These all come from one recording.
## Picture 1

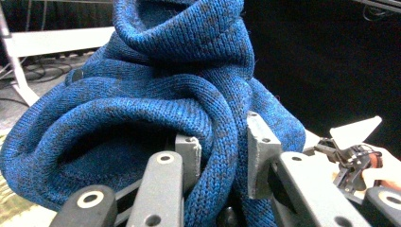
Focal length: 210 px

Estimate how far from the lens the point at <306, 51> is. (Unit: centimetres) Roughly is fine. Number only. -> 117
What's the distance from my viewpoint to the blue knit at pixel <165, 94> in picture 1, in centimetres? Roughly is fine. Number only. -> 10
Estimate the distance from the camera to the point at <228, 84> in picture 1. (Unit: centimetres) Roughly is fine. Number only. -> 10
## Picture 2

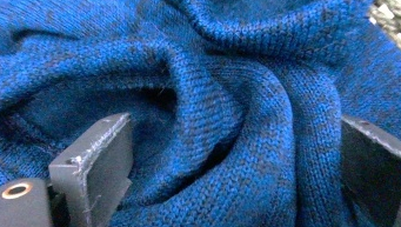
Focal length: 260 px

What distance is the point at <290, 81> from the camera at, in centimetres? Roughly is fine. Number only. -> 8
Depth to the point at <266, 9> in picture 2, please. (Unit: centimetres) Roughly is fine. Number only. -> 10
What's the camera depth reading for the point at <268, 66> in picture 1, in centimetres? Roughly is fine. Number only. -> 137
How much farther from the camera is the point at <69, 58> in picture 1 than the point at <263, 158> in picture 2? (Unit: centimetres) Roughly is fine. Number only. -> 177
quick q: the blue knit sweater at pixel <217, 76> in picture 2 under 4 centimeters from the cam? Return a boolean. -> False
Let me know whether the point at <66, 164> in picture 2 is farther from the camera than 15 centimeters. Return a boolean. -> False
